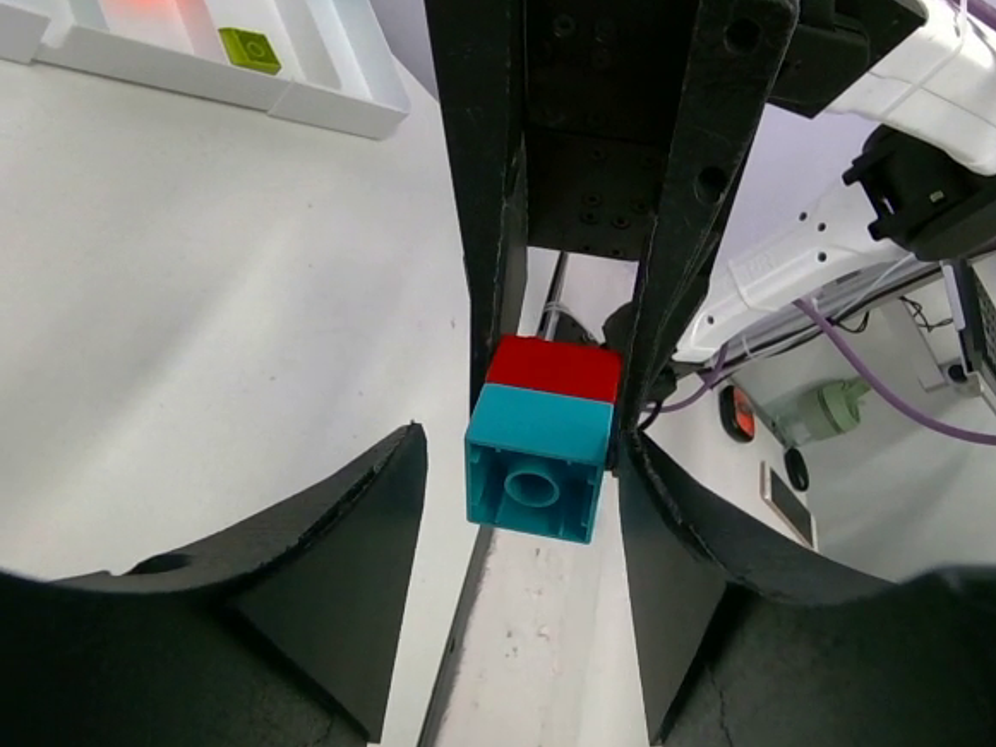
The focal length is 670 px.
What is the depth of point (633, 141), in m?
0.183
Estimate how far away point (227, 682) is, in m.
0.060
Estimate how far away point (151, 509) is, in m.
0.352
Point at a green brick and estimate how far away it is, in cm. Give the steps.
Position in the image: (249, 48)
Edge pixels: (224, 43), (277, 56)
Size in the image = √((277 − 224)² + (56 − 43)²) = 55 px
Physical size ≈ 4.1 cm
Distance from the camera = focal length × physical size / size in the image = 670 × 4.1 / 55 = 49.9 cm
